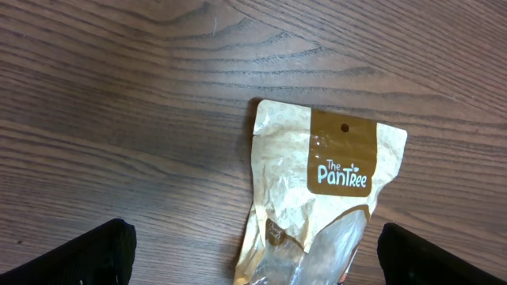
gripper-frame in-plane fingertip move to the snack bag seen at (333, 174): Right by 6.2 centimetres, down by 3.9 centimetres
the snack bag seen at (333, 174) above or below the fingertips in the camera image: Above
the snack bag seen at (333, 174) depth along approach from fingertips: 10.0 centimetres
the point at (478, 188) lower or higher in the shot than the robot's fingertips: Higher
